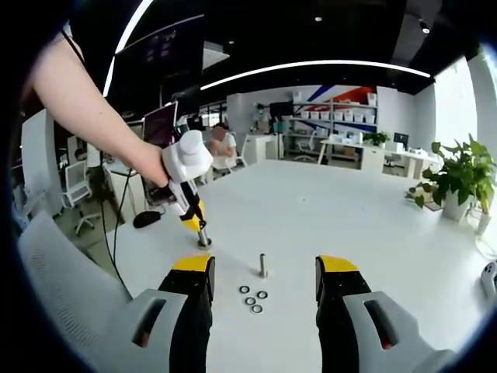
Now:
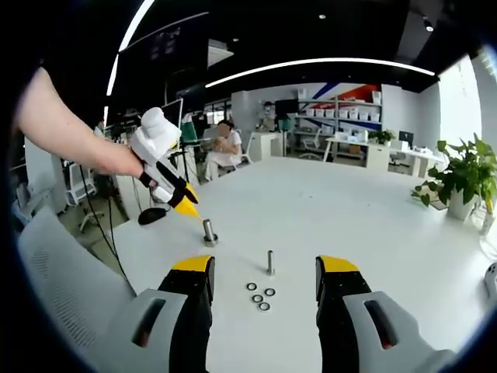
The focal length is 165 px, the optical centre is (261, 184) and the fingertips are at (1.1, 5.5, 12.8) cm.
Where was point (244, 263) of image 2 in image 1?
[237, 266]
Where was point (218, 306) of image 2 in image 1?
[215, 308]
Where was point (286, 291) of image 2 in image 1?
[279, 293]
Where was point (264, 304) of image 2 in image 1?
[257, 307]
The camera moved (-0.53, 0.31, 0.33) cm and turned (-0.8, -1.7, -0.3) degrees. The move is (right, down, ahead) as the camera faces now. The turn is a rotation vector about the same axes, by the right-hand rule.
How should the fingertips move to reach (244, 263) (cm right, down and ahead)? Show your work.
Match in image 1: (237, 266)
Lens distortion: small
Without the rotation = (237, 266) rotated by (0.8, 1.7, 0.3) degrees = (242, 263)
Shift in x = 242 - 244 = -2 px, too small to triangulate
Estimated depth: about 31.5 cm
Right of the camera: about -3.5 cm
Down from the camera: about 16.5 cm
Offset = (right, down, depth) - fingertips = (-3.5, 16.5, 31.5) - (1.1, 5.5, 12.8) = (-4.6, 11.0, 18.7) cm
Between the fingers? no
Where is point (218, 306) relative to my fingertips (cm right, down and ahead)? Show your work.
Match in image 1: (215, 308)
Lens distortion: too large to triangulate
Estimated depth: about 21.5 cm
Right of the camera: about -7.2 cm
Down from the camera: about 20.6 cm
Offset = (right, down, depth) - fingertips = (-7.2, 20.6, 21.5) - (1.1, 5.5, 12.8) = (-8.3, 15.1, 8.7) cm
Between the fingers? no
